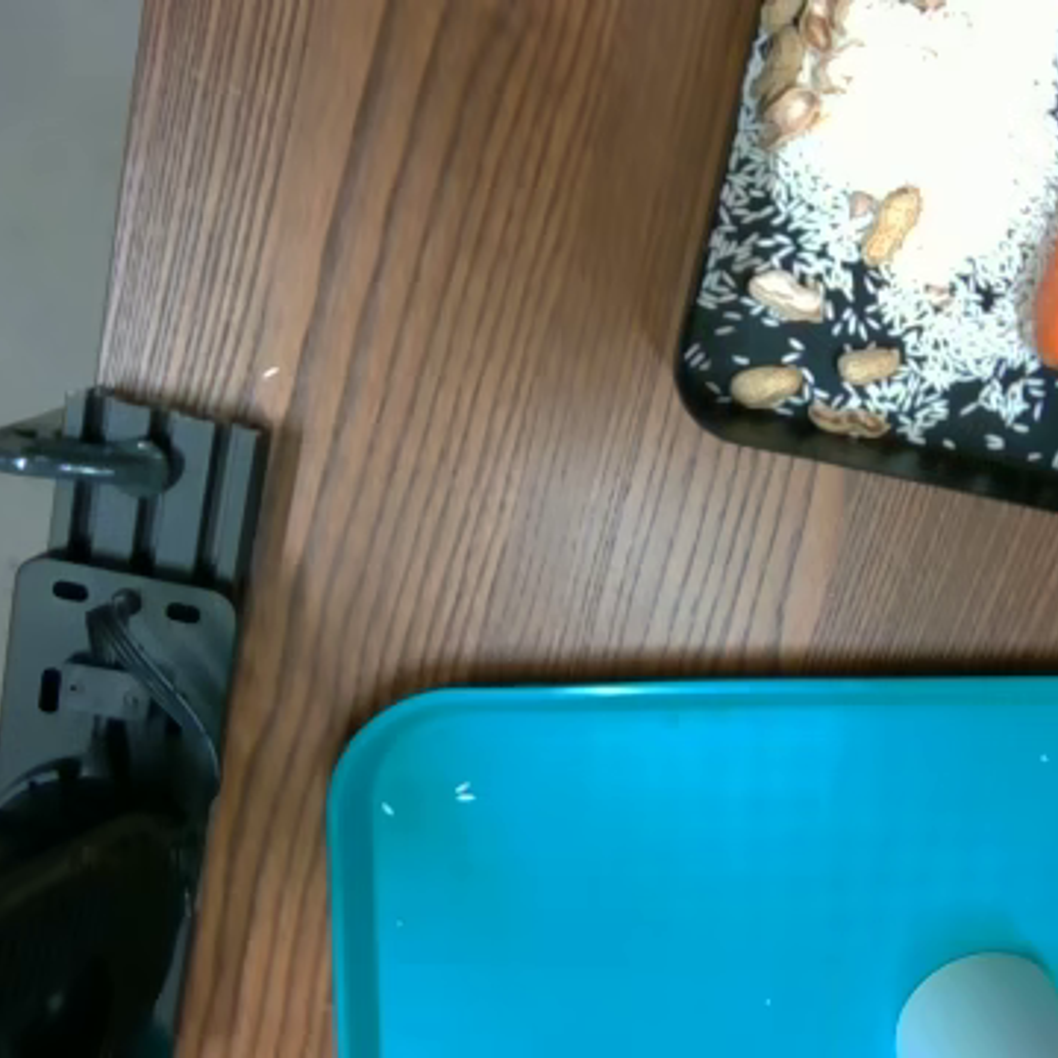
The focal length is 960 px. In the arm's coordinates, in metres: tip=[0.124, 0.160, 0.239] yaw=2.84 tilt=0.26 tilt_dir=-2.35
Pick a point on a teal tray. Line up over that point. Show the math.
Teal tray: pixel (668, 868)
Spot straight below the gripper: (548, 470)
Offset right in the image ≈ 0.045 m
Offset up in the image ≈ -0.159 m
Image right, in the arm's axes = (cos(yaw), sin(yaw)) = (cos(2.84), sin(2.84)) = (-0.955, 0.297)
Image up, in the arm's axes = (-sin(yaw), cos(yaw)) = (-0.297, -0.955)
Move = offset right × image right + offset up × image up = 0.045 × (-0.955, 0.297) + (-0.159) × (-0.297, -0.955) = (0.004, 0.165) m
Goal = tip + move = (0.124, 0.160) + (0.004, 0.165) = (0.128, 0.325) m
Length of the move = √(0.004² + 0.165²) = 0.165 m
Lined up before the move (within 0.02 m)? 0.165 ≥ 0.02, so no
